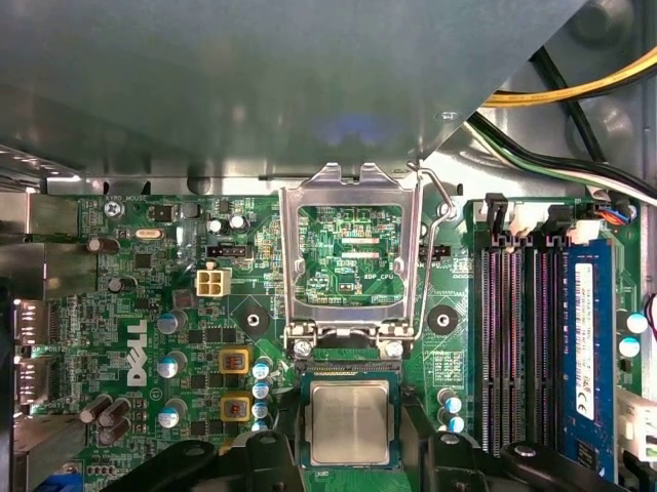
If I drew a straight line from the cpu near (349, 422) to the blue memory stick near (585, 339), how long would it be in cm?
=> 9.0 cm
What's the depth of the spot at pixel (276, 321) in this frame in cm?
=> 16.2 cm
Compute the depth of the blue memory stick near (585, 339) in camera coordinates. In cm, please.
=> 14.1 cm
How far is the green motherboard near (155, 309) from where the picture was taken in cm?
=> 16.1 cm
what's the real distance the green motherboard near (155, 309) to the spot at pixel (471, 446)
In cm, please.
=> 12.4 cm
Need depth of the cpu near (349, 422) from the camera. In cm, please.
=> 15.2 cm
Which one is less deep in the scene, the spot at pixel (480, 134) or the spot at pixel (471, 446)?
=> The spot at pixel (471, 446)
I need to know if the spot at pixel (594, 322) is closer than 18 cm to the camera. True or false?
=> True
